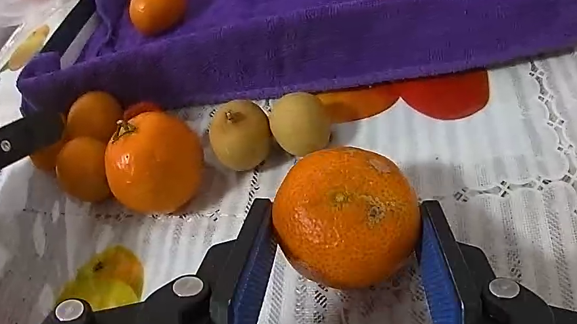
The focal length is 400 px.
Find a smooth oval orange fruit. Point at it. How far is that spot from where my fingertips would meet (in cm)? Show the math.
Where the fingertips would meet: at (349, 217), depth ~ 12.9 cm
Smooth oval orange fruit: at (347, 222), depth ~ 9.6 cm
Forward = object depth - fingertip depth = 9.6 - 12.9 = -3.3 cm
Right of the fingertips ~ -0.1 cm
Down from the fingertips ~ -0.8 cm
Straight-line distance = sqrt(forward**2 + right**2 + down**2) = sqrt((-3.3)**2 + (-0.1)**2 + (-0.8)**2) = 3.4 cm
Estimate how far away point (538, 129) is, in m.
0.144
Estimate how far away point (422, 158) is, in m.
0.149
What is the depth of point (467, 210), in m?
0.130
